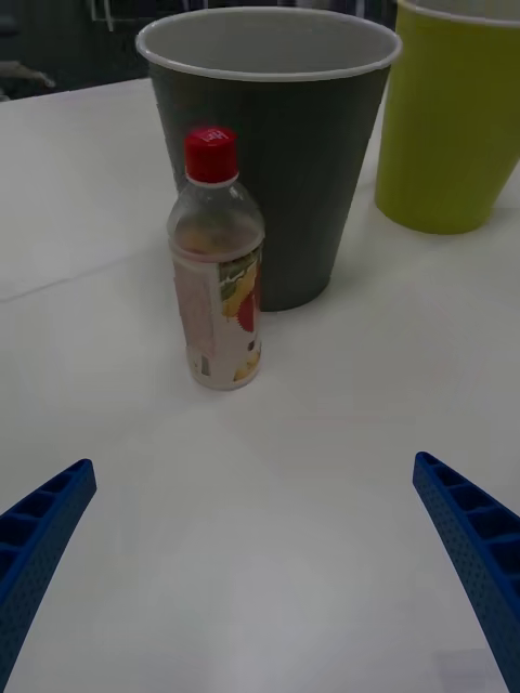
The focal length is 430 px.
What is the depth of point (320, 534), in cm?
30.5
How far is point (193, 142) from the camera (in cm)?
24.7
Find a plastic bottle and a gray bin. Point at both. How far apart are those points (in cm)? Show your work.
Plastic bottle: pixel (218, 275), depth ≈ 29.2 cm
Gray bin: pixel (267, 140), depth ≈ 30.2 cm
Gap in the image plane ≈ 10.4 cm
Depth gap = 30.2 - 29.2 = 1.0 cm
Total distance = √(gap in the image plane² + depth gap²) = √(10.4² + 1.0²) = 10.4 cm
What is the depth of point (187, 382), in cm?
39.0
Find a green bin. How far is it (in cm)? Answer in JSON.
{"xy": [455, 119], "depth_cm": 44.4}
